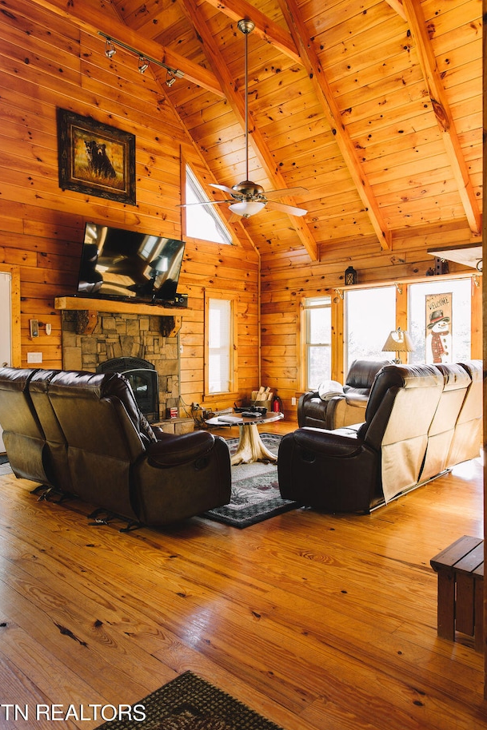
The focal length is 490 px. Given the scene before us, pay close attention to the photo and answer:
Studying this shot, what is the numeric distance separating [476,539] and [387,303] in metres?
5.49

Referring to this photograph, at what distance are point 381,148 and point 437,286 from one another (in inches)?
78.5

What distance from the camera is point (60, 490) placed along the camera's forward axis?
4016mm

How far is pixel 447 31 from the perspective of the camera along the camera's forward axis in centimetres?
484

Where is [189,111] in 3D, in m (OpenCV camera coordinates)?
(-0.79, -3.71, 7.17)

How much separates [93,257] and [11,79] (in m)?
2.09

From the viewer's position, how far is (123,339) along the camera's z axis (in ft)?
21.1

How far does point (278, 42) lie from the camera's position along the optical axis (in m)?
5.21

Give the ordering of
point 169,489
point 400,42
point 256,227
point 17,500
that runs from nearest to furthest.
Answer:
point 169,489, point 17,500, point 400,42, point 256,227

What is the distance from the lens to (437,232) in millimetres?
6662

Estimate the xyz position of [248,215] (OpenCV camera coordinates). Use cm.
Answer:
(5, -145, 477)

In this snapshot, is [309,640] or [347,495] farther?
[347,495]

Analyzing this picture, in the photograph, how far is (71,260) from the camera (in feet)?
19.7

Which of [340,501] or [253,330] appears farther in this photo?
[253,330]

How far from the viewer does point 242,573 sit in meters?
2.63

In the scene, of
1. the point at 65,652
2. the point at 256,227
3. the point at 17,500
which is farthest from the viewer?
the point at 256,227

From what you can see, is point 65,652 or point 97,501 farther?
point 97,501

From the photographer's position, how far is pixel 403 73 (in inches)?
211

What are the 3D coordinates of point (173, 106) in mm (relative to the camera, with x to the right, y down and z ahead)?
(-1026, -3813, 7235)

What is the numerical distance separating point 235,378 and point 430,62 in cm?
514

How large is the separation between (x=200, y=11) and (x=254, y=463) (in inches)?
212

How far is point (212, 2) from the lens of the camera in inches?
179

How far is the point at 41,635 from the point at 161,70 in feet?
23.5
